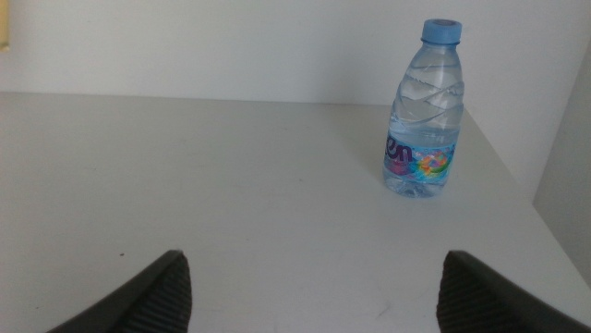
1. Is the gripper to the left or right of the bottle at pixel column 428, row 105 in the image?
left
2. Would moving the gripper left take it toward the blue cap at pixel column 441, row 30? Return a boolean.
false
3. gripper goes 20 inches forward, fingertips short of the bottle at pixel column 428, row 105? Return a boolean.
false
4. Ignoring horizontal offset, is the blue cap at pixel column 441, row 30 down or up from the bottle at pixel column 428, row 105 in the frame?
up
